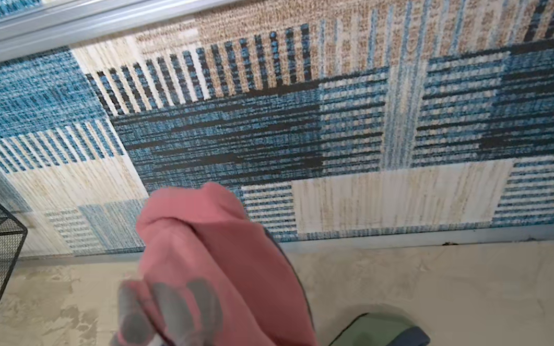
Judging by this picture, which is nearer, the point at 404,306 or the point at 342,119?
the point at 342,119

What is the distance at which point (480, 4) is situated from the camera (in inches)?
14.03

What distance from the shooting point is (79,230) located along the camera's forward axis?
55.6 centimetres

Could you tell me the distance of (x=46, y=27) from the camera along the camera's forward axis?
0.937 ft

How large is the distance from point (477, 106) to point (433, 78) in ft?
0.209

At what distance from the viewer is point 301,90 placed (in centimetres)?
40.3

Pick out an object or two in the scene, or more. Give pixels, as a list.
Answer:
- cloth [216, 253]

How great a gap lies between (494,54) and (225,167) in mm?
300

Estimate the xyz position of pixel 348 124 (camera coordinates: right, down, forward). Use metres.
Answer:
(0.076, -0.052, 0.441)

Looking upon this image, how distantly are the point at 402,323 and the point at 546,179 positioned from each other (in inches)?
9.52

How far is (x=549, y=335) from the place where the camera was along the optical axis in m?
0.457

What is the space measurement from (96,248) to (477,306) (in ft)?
1.854

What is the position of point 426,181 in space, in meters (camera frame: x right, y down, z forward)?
(0.182, 0.011, 0.507)

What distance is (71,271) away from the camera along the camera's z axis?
0.557m

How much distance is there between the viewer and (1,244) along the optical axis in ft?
1.662

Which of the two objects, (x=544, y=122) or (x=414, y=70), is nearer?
(x=414, y=70)

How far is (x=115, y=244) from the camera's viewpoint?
58.1 cm

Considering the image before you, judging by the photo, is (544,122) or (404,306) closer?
(544,122)
